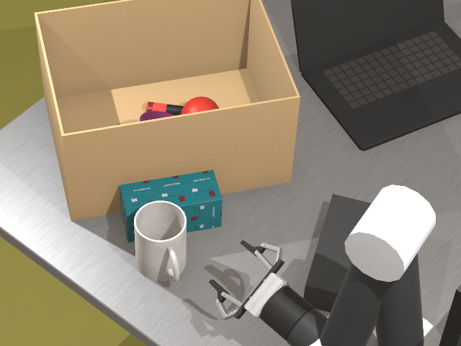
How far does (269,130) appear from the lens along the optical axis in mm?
2048

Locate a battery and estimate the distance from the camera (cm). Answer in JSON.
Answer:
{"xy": [164, 108], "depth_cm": 225.0}

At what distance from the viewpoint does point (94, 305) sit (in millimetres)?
2013

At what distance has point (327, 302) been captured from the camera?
1.97 m

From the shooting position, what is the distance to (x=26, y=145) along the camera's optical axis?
7.245ft

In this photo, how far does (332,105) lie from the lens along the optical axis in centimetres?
228.3

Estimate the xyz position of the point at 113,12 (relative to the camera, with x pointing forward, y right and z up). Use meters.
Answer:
(2.158, -0.210, 0.287)

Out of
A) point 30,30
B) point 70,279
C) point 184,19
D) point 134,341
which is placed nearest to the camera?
point 70,279

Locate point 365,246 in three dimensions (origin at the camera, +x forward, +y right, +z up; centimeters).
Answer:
(158.1, 17.7, -9.6)

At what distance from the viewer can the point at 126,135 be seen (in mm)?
1967

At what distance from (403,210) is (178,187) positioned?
0.57 meters

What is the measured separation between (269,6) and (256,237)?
1.970 feet

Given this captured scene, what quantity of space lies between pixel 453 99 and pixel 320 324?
0.69 metres

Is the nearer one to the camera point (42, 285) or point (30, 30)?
point (42, 285)

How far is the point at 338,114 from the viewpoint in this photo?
2.27 meters

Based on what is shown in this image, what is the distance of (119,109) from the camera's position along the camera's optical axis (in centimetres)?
227.0

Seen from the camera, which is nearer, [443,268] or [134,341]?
[443,268]

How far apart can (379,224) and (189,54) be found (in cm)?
82.2

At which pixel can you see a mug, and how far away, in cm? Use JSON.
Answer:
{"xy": [163, 252], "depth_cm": 196.1}
